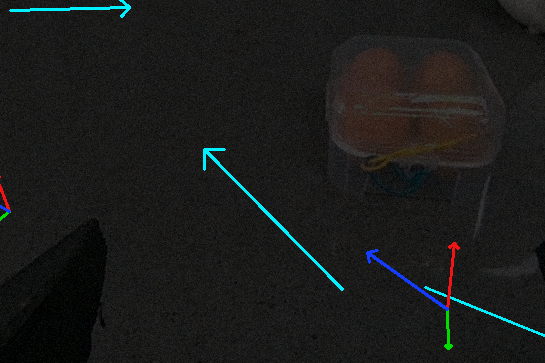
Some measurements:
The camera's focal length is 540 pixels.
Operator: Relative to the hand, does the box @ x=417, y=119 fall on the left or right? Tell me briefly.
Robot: right
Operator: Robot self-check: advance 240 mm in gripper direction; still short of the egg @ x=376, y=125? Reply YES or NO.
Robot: NO
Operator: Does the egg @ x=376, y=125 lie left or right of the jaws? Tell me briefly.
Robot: Easy: right.
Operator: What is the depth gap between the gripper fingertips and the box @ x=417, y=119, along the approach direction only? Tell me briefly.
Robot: Something like 181 mm.
